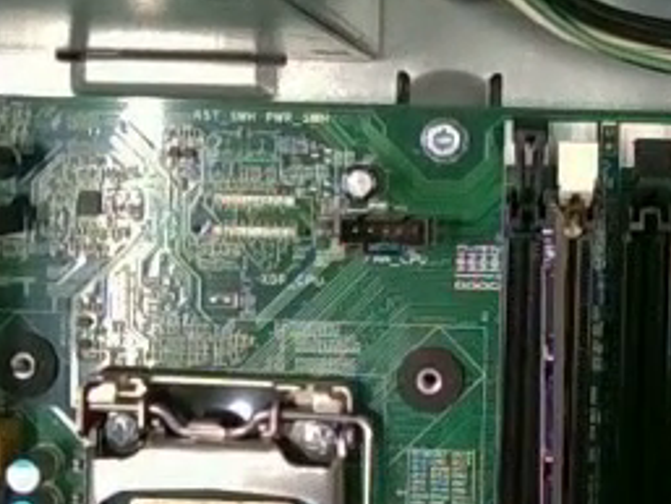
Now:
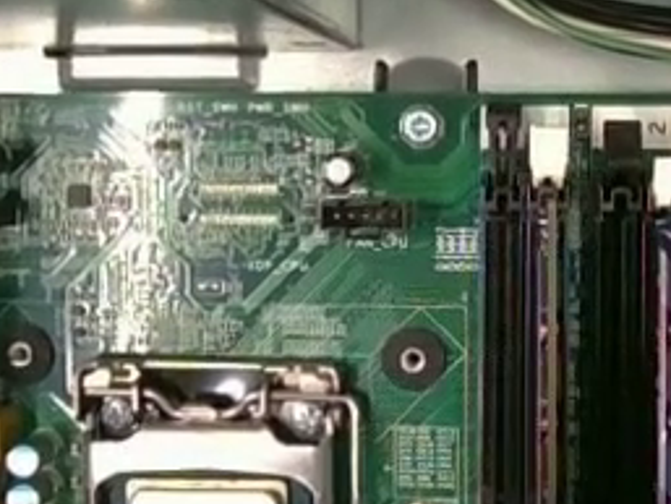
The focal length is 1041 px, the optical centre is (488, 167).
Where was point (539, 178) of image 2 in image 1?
[566, 195]
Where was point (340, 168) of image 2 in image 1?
[361, 181]
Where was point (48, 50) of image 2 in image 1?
[60, 53]
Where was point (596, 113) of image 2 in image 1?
[625, 131]
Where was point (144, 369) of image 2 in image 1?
[151, 384]
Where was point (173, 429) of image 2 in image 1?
[179, 447]
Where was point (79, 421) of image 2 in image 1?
[82, 436]
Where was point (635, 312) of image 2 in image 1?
[662, 335]
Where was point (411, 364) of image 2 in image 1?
[427, 385]
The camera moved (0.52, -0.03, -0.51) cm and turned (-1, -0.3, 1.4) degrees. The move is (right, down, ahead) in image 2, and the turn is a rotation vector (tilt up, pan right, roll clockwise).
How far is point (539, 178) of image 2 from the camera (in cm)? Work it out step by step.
Match in image 1: (566, 195)
Lens distortion: small
With the camera's turn undone = (566, 195) rotated by (1, 0.3, -1.4) degrees = (572, 175)
Parallax in x = 572 - 539 = 33 px
Pixels from centre = 572 - 488 = 84 px
Depth = (focal length × move right - pixels from centre × move ahead) / parallax = (1041 × 0.52 - 84 × (-0.51)) / 33 = (541.32 - (-42.84)) / 33 = 584.16 / 33 = 17.7 cm
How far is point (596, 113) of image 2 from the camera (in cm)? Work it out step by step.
Match in image 1: (625, 131)
Lens distortion: small
With the camera's turn undone = (625, 131) rotated by (1, 0.3, -1.4) degrees = (630, 109)
Parallax in x = 630 - 596 = 34 px
Pixels from centre = 630 - 488 = 142 px
Depth = (focal length × move right - pixels from centre × move ahead) / parallax = (1041 × 0.52 - 142 × (-0.51)) / 34 = (541.32 - (-72.42)) / 34 = 613.74 / 34 = 18.1 cm
